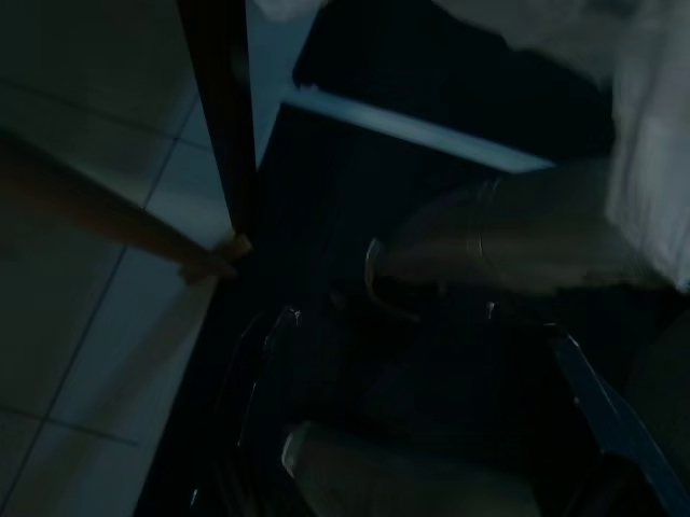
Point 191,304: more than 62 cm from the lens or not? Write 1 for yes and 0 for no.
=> 1
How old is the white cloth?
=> The photo can't show how old the cloth is.
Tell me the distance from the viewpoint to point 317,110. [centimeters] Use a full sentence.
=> Point 317,110 appears at a camera distance of 97.4 cm.
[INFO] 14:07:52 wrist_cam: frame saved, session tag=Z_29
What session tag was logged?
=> The logged session tag is Z_29.
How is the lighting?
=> Very dim, with deep shadows
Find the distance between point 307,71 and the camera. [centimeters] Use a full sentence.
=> In camera coordinates, point 307,71 has a depth of 100.0 cm.
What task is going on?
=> Unclear, no obvious task visible
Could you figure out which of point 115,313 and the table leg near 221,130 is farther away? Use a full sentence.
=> Ranking point 115,313 and the table leg near 221,130 by depth, the farther comes out as point 115,313.
